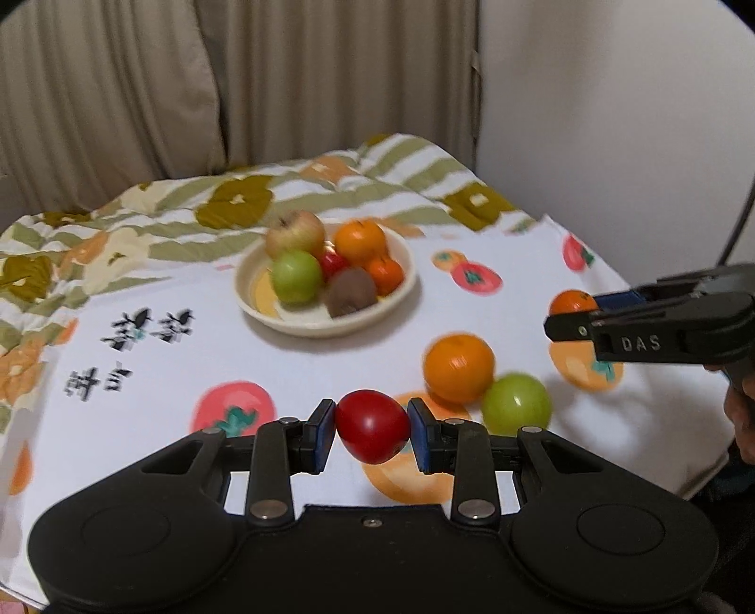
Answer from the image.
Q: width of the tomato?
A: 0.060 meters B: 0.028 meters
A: B
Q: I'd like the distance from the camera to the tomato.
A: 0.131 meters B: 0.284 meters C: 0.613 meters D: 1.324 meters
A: A
